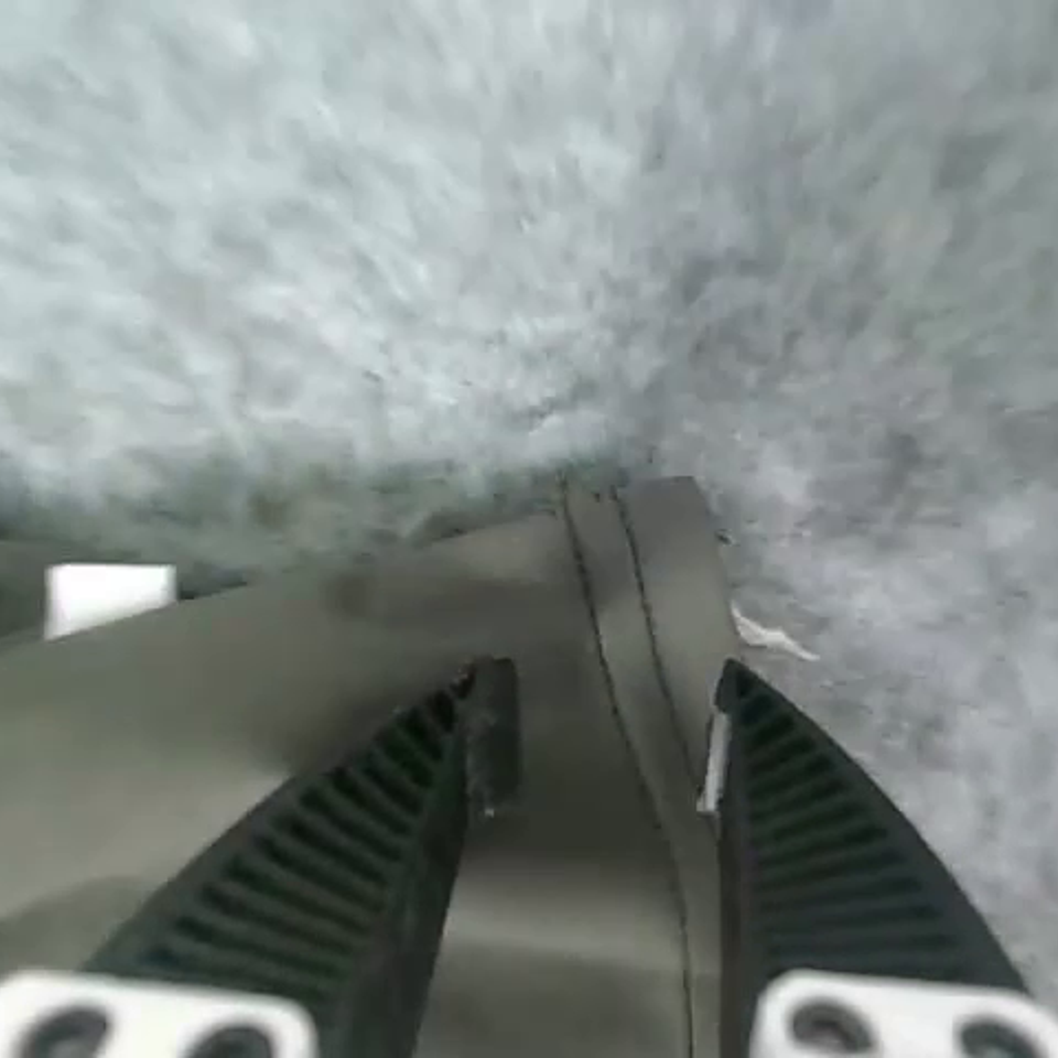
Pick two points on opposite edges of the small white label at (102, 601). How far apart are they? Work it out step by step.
Actual span: about 1.8 cm
Edges: (47, 601), (175, 601)
Apparent span = 175 - 47 = 128 px
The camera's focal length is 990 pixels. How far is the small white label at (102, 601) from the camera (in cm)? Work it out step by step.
Distance from the camera = focal length * actual span / apparent span = 990 * 1.8 / 128 = 13.9 cm
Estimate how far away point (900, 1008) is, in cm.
7.4
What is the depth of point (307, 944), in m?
0.08
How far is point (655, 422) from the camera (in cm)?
13.4
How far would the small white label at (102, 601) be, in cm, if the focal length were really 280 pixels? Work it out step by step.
Distance from the camera = focal length * actual span / apparent span = 280 * 1.8 / 128 = 3.9 cm
